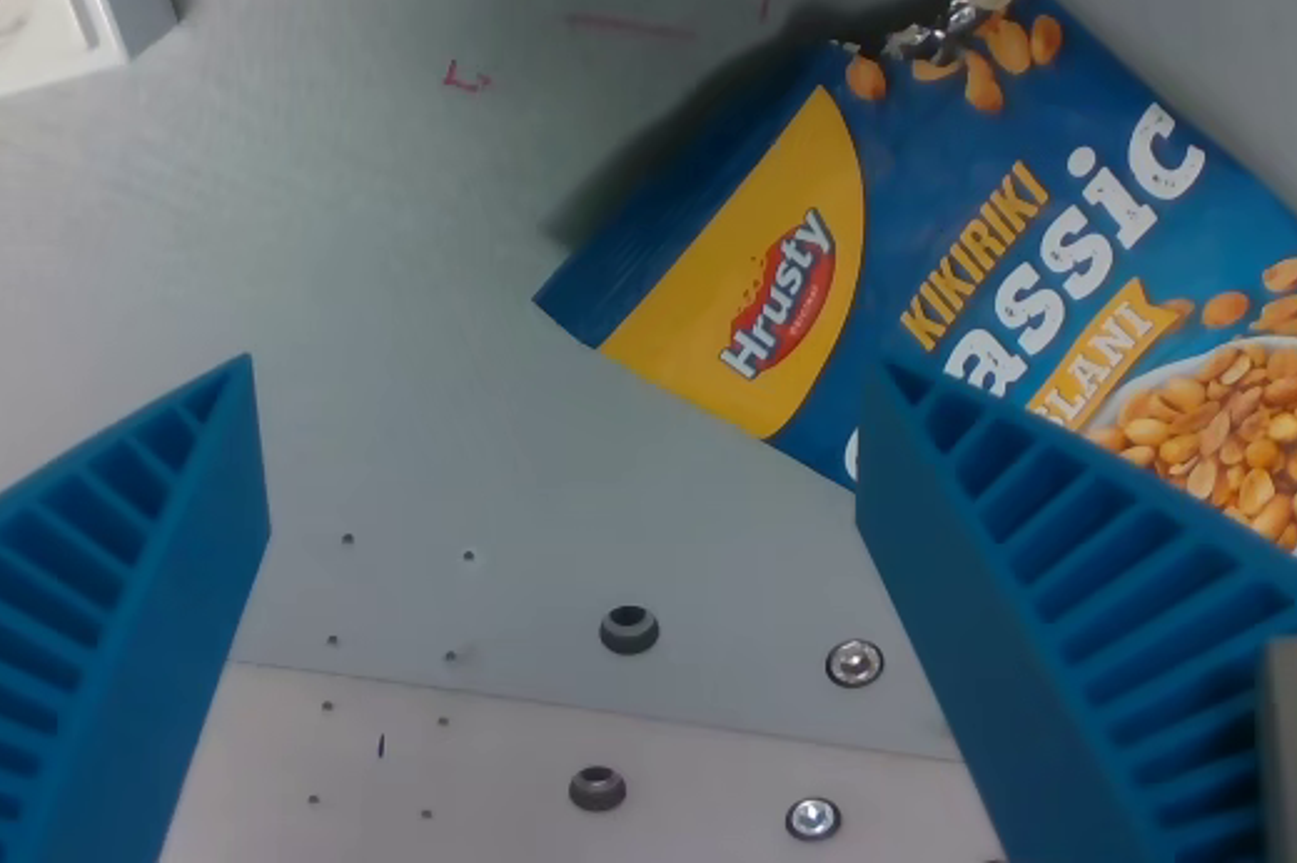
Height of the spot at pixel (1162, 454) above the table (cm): 3.7
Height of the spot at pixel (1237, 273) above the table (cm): 4.5
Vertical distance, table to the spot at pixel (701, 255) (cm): 3.7
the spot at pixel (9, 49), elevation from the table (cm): 4.6
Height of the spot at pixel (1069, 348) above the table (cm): 3.7
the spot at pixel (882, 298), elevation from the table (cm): 3.4
